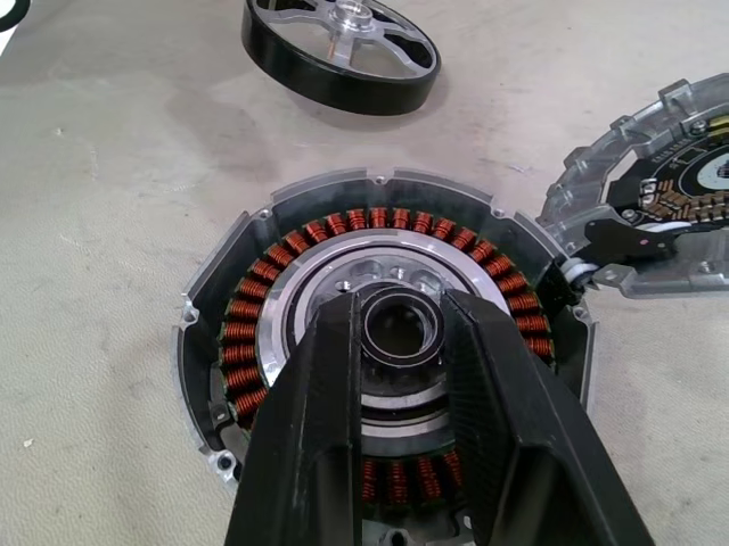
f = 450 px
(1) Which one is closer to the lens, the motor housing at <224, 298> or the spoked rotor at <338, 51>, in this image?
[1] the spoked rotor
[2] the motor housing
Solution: 2
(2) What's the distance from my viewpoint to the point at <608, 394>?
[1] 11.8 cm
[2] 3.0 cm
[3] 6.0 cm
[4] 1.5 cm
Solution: 1
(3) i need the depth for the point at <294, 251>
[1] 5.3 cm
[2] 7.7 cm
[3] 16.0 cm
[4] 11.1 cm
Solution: 4
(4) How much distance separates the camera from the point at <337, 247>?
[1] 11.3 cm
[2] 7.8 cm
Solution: 1
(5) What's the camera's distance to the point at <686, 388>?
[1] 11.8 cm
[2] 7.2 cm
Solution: 1
